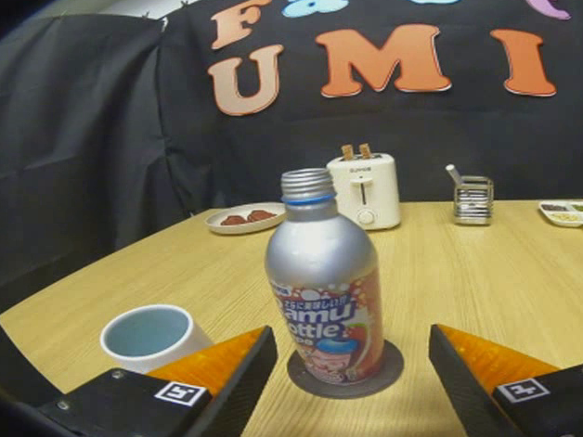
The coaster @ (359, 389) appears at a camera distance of nineteen centimetres.
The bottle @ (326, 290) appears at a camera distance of sixteen centimetres.
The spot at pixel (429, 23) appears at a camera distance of sixty-one centimetres.
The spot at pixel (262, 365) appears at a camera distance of twelve centimetres.
